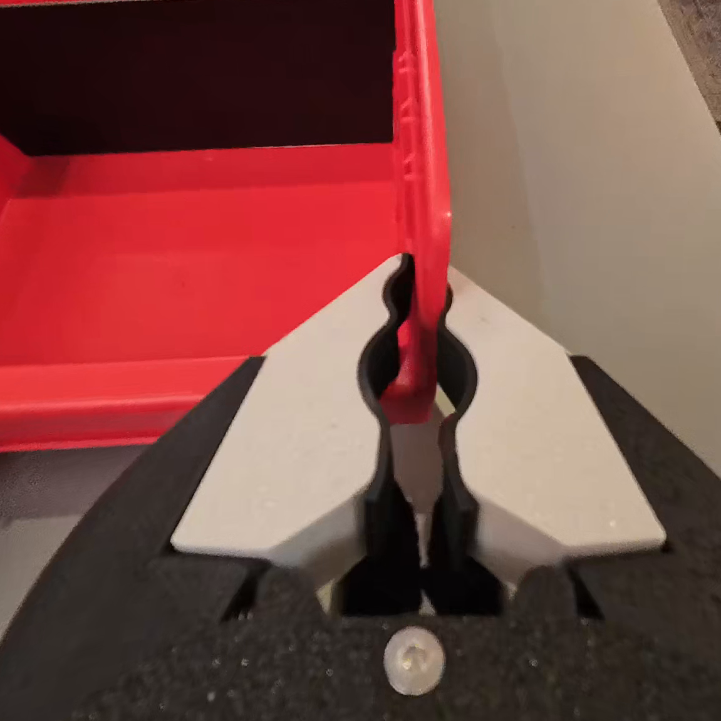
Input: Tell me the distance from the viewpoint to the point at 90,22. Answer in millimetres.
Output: Close to 192 millimetres.
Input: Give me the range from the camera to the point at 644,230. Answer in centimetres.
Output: The camera is 20.5 centimetres from the point at 644,230.
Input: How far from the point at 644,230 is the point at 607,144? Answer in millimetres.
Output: approx 56 millimetres
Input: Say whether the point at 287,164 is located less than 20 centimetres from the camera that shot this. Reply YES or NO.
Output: NO
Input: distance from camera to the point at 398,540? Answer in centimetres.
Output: Close to 17.0 centimetres.
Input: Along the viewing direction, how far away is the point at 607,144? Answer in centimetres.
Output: Around 22.8 centimetres.
